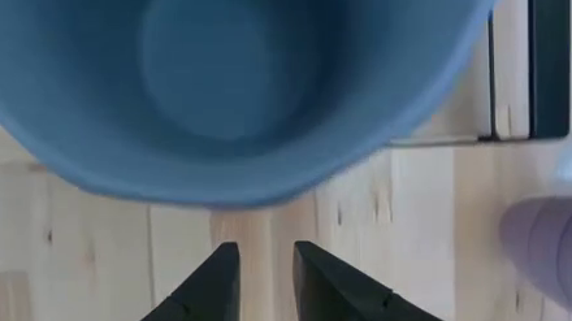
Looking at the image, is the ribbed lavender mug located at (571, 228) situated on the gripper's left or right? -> right
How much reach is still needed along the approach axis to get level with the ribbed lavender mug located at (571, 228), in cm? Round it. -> approx. 10 cm
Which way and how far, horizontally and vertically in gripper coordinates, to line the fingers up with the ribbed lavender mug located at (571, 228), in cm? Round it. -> right 17 cm; down 4 cm
